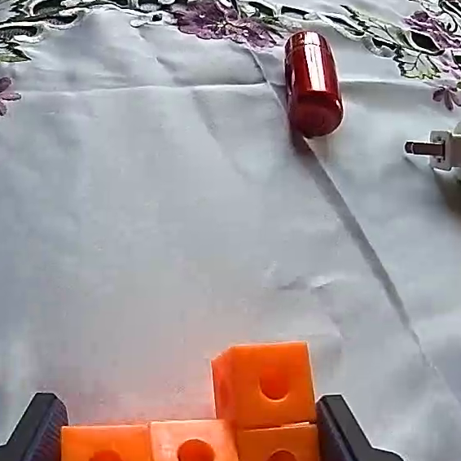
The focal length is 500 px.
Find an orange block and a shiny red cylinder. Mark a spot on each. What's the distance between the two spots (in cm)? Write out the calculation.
Orange block: at (263, 387), depth ≈ 11.4 cm
Shiny red cylinder: at (309, 60), depth ≈ 22.9 cm
Difference across the image ≈ 13.9 cm
Depth difference = 22.9 − 11.4 = 11.5 cm
Distance = √(difference across the image² + depth difference²) = √(13.9² + 11.5²) = 18.0 cm
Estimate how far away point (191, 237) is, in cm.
17.1
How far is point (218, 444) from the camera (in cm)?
10.5
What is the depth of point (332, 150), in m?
0.218
